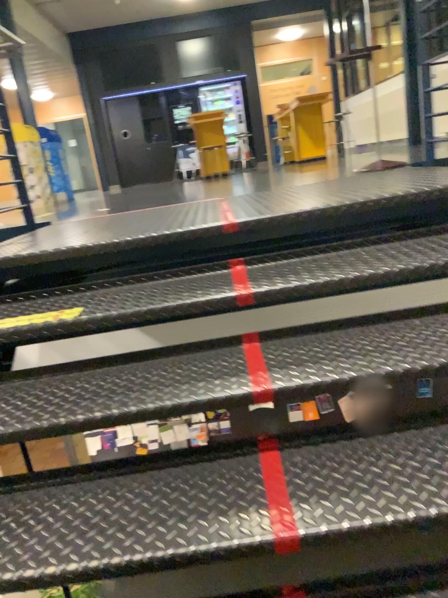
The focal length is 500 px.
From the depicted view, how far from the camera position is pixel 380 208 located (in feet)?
5.83

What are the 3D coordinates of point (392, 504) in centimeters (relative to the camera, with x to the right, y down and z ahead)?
(34, 43, 100)

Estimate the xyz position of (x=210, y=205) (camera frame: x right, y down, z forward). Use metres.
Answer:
(-0.06, -0.42, 2.43)

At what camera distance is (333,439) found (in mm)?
1250

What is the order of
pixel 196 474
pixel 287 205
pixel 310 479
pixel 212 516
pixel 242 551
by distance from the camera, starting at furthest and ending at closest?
pixel 287 205 → pixel 196 474 → pixel 310 479 → pixel 212 516 → pixel 242 551

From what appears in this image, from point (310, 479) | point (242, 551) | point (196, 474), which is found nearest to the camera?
point (242, 551)

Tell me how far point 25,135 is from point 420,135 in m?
2.22

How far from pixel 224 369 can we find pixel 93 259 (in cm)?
72

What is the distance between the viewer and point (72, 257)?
1772 mm

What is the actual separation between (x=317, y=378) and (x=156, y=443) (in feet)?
1.43

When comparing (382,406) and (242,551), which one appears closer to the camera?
(242,551)

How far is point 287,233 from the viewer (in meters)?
1.83

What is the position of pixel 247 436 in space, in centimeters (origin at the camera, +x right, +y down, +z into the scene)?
(6, 37, 127)

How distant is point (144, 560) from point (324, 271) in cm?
94

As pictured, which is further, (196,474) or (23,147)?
(23,147)

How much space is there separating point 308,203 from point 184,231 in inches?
20.5

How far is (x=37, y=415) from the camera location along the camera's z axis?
1277 mm

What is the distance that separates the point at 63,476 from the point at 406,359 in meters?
0.92

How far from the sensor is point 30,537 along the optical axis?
1074 millimetres

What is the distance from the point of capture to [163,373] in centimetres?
140

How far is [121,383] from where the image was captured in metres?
1.38

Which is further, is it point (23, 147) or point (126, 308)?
point (23, 147)

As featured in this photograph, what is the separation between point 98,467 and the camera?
1.27 meters
